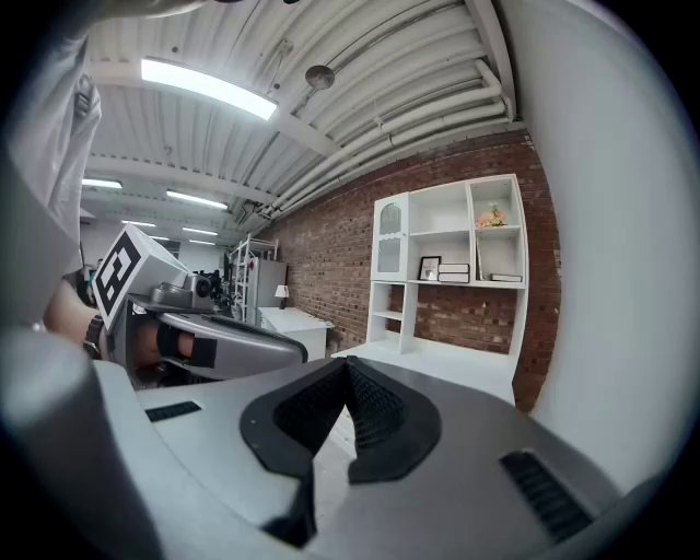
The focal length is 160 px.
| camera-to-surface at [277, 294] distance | 2.38 m |
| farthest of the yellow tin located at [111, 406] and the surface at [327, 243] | not found |
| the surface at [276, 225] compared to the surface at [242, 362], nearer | the surface at [242, 362] |
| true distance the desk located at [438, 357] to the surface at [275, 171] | 3.29 m |
